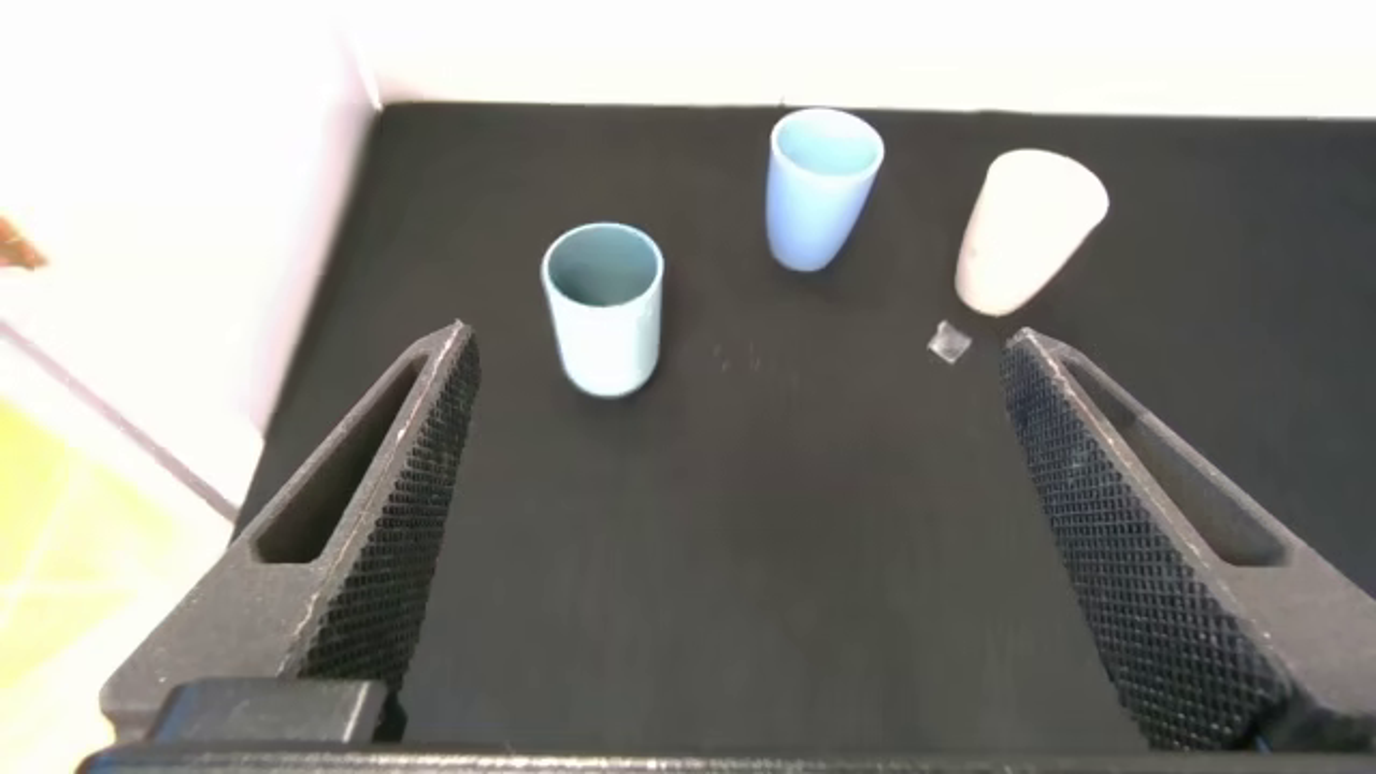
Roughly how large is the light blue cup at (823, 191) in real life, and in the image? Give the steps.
True size ≈ 11.5 cm
Opposite edges: (818, 269), (829, 110)
Size in pixels = sqrt((829 - 818)^2 + (269 - 110)^2) = 159 px
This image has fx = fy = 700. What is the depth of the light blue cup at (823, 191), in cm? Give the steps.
Depth = focal length * true size / size in pixels = 700 * 11.5 / 159 = 50.6 cm
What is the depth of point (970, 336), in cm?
51.4
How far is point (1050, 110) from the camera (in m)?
0.68
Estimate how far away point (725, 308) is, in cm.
53.1
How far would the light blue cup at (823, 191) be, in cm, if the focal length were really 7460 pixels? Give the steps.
Depth = focal length * true size / size in pixels = 7460 * 11.5 / 159 = 539.6 cm
